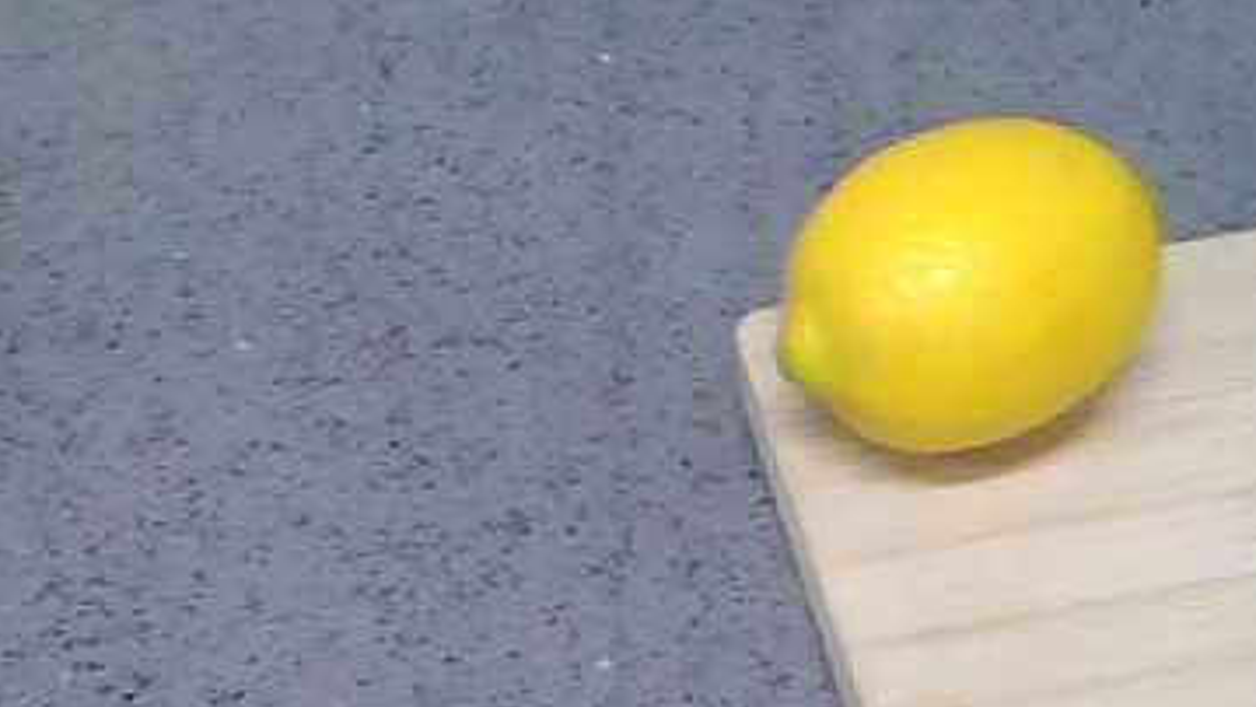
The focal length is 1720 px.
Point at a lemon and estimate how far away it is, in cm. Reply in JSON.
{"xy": [974, 271], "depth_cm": 33.6}
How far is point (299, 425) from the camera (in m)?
0.418
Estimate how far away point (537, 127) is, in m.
0.489
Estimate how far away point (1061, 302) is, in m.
0.340
